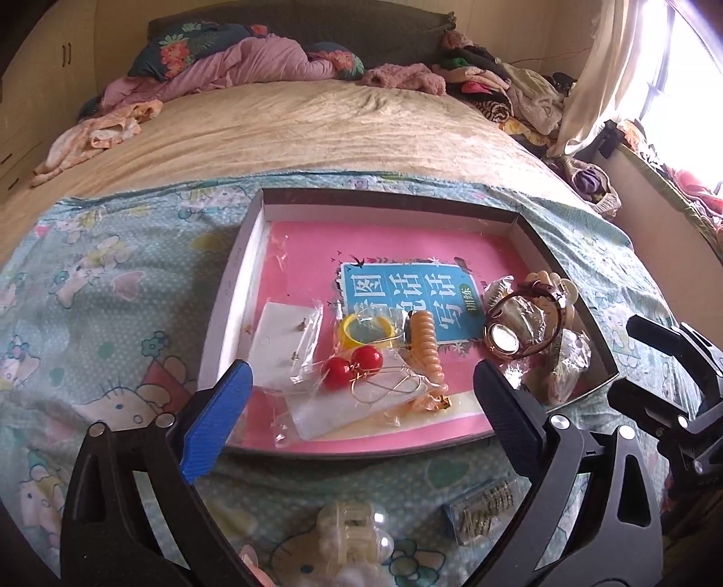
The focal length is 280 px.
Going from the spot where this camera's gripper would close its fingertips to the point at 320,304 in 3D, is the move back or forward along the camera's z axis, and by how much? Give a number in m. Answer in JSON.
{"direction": "forward", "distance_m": 0.075}

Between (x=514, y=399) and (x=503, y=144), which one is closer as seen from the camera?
(x=514, y=399)

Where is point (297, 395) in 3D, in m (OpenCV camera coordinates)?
(-0.033, 0.056, 0.134)

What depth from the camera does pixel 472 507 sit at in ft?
0.365

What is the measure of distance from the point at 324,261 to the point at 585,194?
153.2cm

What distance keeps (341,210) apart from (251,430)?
214 mm

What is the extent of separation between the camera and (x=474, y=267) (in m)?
0.261

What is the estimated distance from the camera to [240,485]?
11.4cm

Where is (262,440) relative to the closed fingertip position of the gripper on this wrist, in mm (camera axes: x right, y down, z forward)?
(-56, 52, 3)

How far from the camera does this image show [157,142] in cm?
43.4

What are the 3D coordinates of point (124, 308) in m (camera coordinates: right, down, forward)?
(-0.200, 0.017, 0.172)

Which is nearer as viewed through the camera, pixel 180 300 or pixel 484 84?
pixel 180 300

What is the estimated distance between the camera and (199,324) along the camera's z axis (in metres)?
0.180

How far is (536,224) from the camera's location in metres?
0.359

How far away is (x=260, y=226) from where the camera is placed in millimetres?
244

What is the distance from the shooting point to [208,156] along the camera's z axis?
37.4 cm

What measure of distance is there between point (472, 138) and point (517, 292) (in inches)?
25.74

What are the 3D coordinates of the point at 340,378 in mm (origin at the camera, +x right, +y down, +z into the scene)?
(-10, 45, 132)

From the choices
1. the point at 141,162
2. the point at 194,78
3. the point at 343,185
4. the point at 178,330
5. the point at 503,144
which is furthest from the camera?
the point at 194,78

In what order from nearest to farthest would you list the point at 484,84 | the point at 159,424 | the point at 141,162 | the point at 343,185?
the point at 159,424
the point at 343,185
the point at 141,162
the point at 484,84

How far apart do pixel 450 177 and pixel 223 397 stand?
1.450ft

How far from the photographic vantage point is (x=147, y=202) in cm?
27.3

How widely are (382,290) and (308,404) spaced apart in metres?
0.119

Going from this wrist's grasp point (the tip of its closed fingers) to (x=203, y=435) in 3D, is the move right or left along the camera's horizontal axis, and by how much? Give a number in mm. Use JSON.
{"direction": "left", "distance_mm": 47}

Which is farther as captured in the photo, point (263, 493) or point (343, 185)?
point (343, 185)

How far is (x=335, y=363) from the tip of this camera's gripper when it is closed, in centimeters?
1.4

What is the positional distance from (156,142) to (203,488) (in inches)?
25.92
